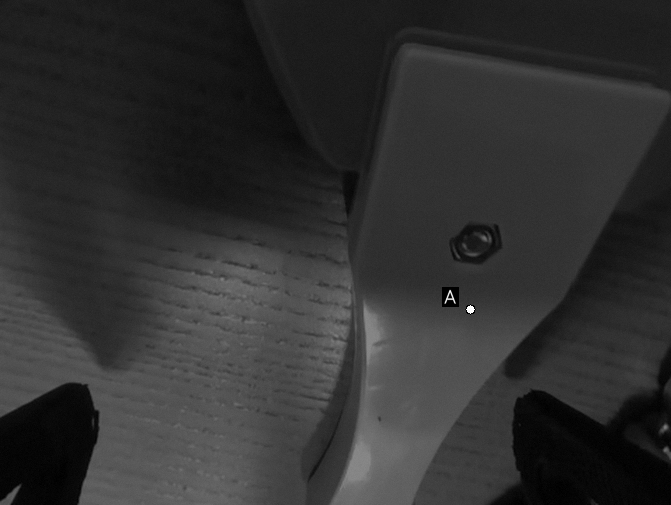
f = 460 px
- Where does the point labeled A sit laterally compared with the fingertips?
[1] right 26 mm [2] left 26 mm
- 1
